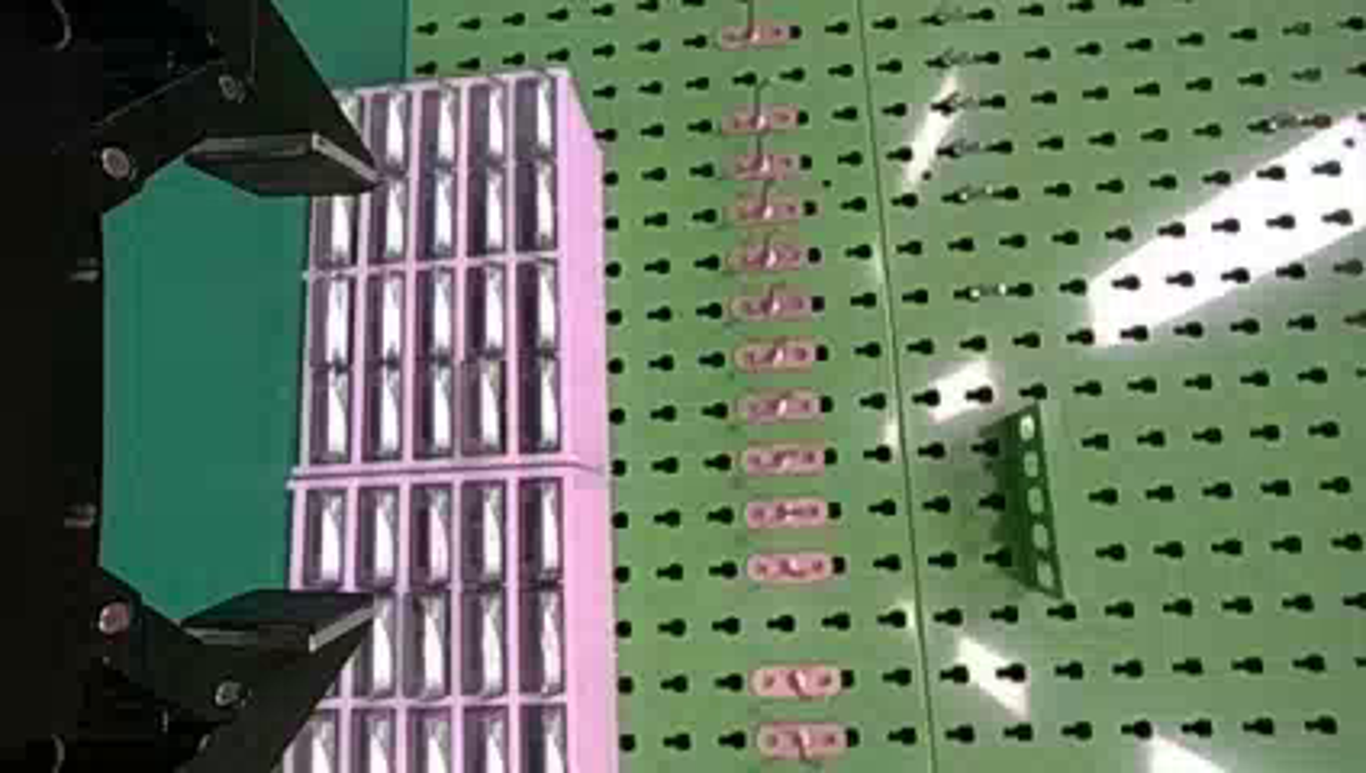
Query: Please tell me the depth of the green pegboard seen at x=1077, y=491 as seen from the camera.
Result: Approximately 62.7 cm.
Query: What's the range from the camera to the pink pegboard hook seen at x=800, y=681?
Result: Approximately 61.4 cm.
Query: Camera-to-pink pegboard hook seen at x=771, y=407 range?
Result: Approximately 66.4 cm.
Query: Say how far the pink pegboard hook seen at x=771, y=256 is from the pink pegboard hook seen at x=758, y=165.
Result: Approximately 9.8 cm.
